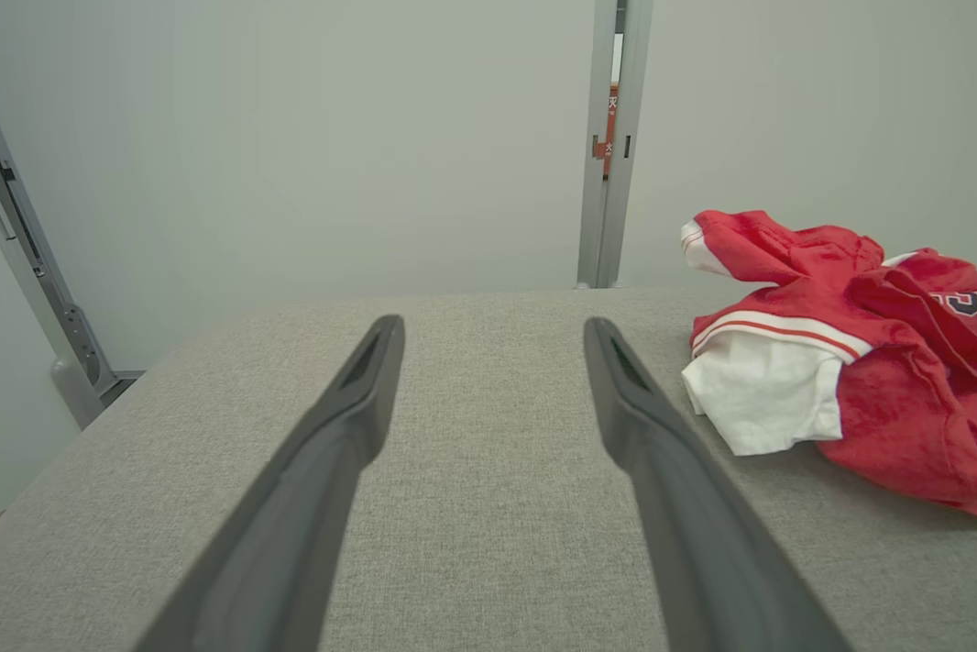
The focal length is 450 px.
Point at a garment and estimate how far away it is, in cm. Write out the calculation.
Location: (878, 376)
Endpoints: (851, 471), (887, 259)
Size in pixels = √((887 − 851)² + (471 − 259)²) = 215 px
Actual size ≈ 11.8 cm
Distance from the camera = focal length × actual size / size in pixels = 450 × 11.8 / 215 = 24.7 cm
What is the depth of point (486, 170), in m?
0.73
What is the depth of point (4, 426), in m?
0.54
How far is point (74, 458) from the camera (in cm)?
31.8
